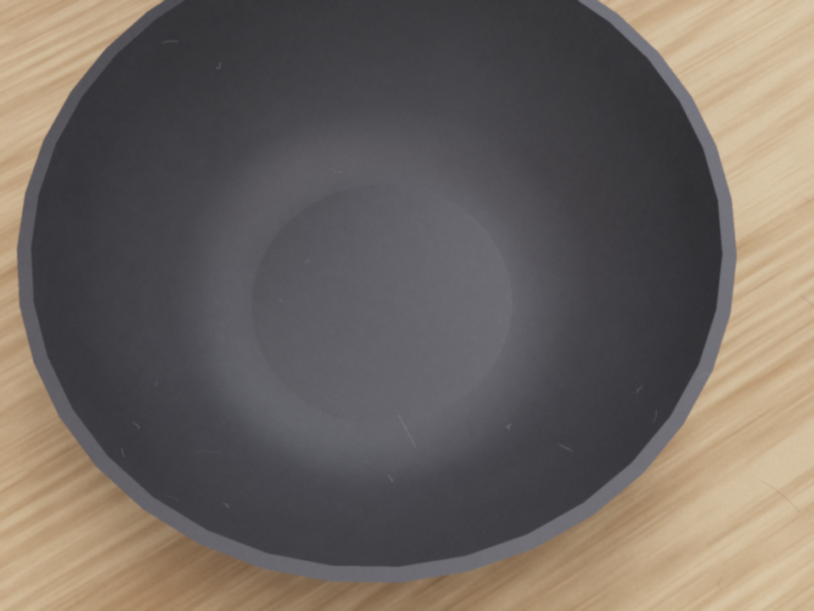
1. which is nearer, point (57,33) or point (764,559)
Point (764,559)
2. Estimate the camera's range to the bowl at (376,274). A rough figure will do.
Around 319 mm
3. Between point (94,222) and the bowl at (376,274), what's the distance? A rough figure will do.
Around 67 mm
